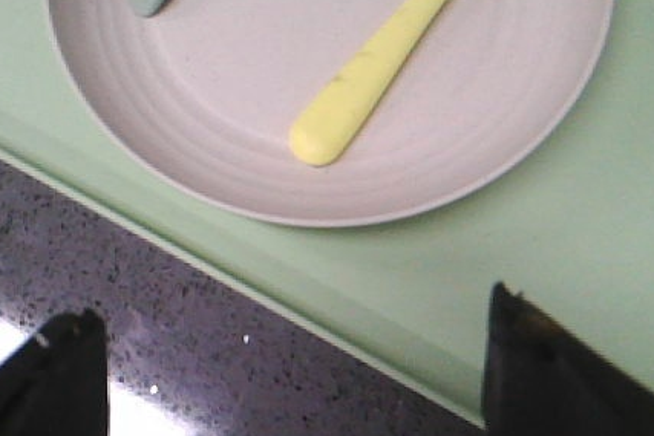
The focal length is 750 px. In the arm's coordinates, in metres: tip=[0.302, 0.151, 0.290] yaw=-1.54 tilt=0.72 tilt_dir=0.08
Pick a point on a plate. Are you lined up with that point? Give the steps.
Plate: pixel (207, 129)
Spot straight below the gripper: (316, 409)
Gap right in the picture ~ -0.041 m
Gap up in the picture ~ 0.108 m
Picture right, in the arm's axes = (cos(yaw), sin(yaw)) = (cos(-1.54), sin(-1.54)) = (0.031, -1.000)
Picture up, in the arm's axes = (-sin(yaw), cos(yaw)) = (1.000, 0.031)
Move = gap right * picture right + gap up * picture up = -0.041 * (0.031, -1.000) + 0.108 * (1.000, 0.031) = (0.107, 0.044) m
Goal = tip + move = (0.302, 0.151) + (0.107, 0.044) = (0.409, 0.195) m
Length of the move = sqrt(0.107**2 + 0.044**2) = 0.116 m
Lined up (within 0.02 m)? 0.116 >= 0.02, so no
